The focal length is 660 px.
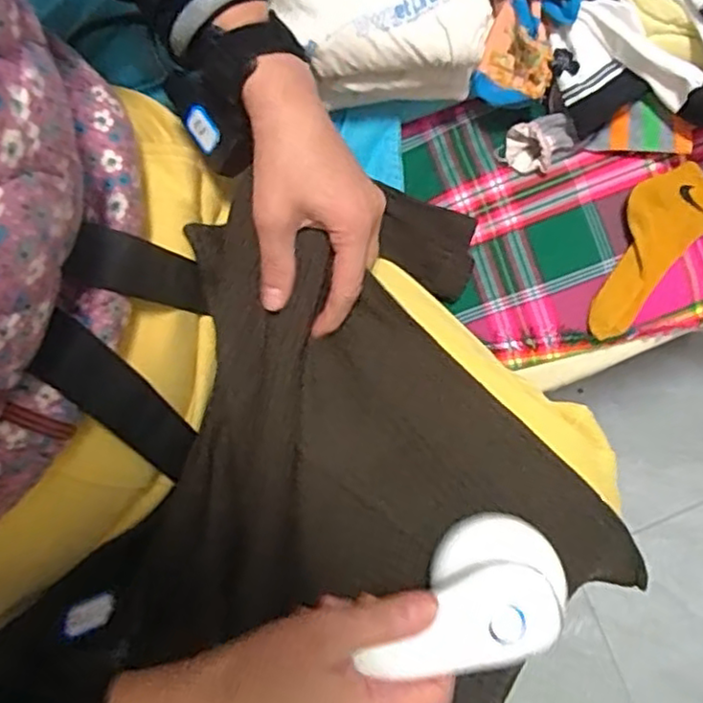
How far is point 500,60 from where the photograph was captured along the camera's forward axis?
487mm

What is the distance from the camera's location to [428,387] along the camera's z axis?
42.1 centimetres

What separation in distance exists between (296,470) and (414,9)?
1.039 feet

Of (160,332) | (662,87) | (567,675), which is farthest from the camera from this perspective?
(567,675)

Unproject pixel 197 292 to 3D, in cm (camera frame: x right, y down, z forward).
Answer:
(-9.1, -3.8, 41.1)

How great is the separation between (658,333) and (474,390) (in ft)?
0.666

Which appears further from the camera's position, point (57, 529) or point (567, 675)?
point (567, 675)

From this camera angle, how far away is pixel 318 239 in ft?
1.293

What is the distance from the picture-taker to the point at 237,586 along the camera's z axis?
15.73 inches

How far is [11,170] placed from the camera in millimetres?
237

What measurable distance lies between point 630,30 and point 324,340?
1.108 ft

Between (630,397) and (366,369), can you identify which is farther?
(630,397)

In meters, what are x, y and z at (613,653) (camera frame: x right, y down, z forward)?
(0.383, 0.431, 0.984)

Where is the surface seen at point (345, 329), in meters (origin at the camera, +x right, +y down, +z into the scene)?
(-0.002, -0.015, 0.416)

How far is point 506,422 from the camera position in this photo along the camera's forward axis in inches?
16.83

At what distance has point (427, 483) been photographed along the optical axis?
41.7 centimetres

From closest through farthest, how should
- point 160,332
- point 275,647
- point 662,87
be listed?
point 275,647 → point 160,332 → point 662,87

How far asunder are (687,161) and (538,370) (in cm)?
21.3

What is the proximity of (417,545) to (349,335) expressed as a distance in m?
0.133

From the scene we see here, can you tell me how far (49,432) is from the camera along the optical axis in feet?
1.094

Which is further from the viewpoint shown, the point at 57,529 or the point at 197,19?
the point at 57,529

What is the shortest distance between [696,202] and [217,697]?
47.6 cm

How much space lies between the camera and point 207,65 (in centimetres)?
37.8
